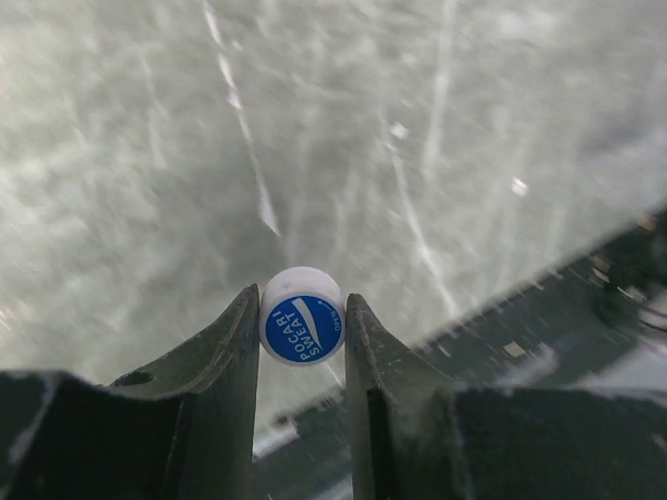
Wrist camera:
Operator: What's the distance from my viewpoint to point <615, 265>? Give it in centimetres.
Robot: I'd say 35.7 cm.
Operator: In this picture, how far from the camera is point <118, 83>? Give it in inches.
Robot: Maybe 6.9 in.
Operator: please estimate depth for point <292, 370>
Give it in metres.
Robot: 0.084 m or so.
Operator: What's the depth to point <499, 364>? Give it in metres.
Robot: Maybe 0.321 m.
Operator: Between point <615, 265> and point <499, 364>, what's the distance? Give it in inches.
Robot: It comes to 5.3 in.
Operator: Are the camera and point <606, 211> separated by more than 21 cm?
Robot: Yes
